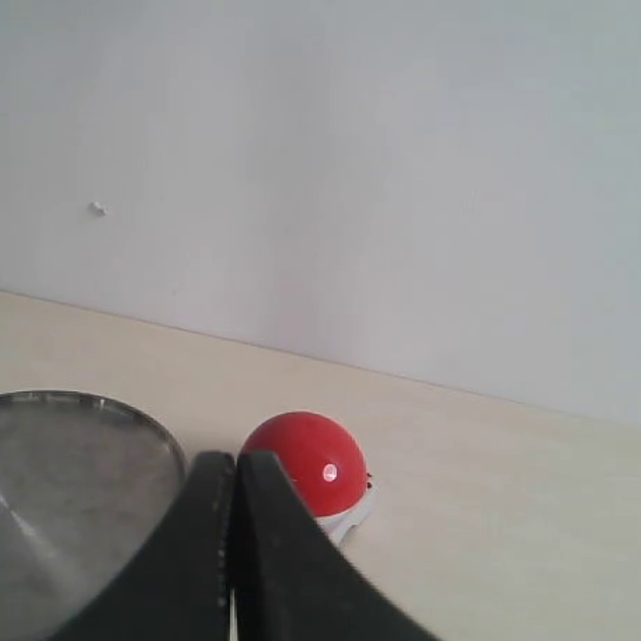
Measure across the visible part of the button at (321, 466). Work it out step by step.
Physical span ~ 10.1 cm
Edge pixels: (272, 417), (368, 514)
Span in pixels = sqrt((368 - 272)**2 + (514 - 417)**2) = 136 px
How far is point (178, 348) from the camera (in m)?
0.724
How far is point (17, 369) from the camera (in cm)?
68.3
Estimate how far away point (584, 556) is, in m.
0.481
